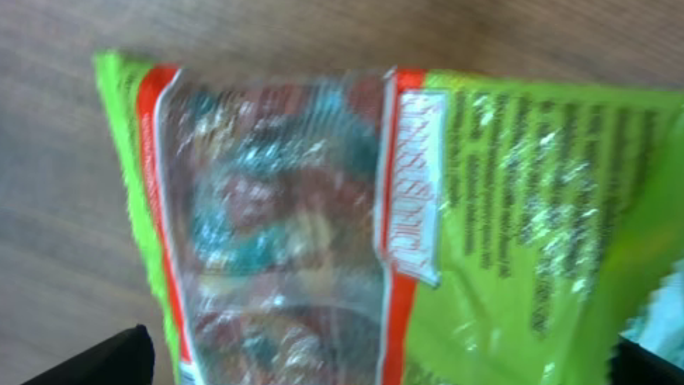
[request] What is the distance between the camera and the point at (160, 229)? Answer in a sentence.
[reply] It's about 0.138 metres away.
[request] Which is farther from the spot the photo was taken from, the point at (118, 184) or the point at (579, 329)? Answer in a sentence.
[reply] The point at (118, 184) sits farther back.
[request] How far does the point at (160, 229) sit from the point at (579, 329)? Tell me briefly.
[reply] Looks like 0.114 metres.
[request] The point at (107, 229): more than 0.3 metres from the lens or not? Write 1 for yes and 0 for no.
[reply] 0
[request] Check whether the point at (510, 194) lies at a greater depth than the point at (208, 239). Write 1 for yes and 0 for no.
[reply] 0
[request] Please verify whether the lens is less than 0.05 metres from the point at (554, 173). Write 1 for yes and 0 for no.
[reply] 0
[request] I'd like to know the distance between the point at (107, 229) and the point at (554, 173). Answer in a sentence.
[reply] It's about 0.151 metres.
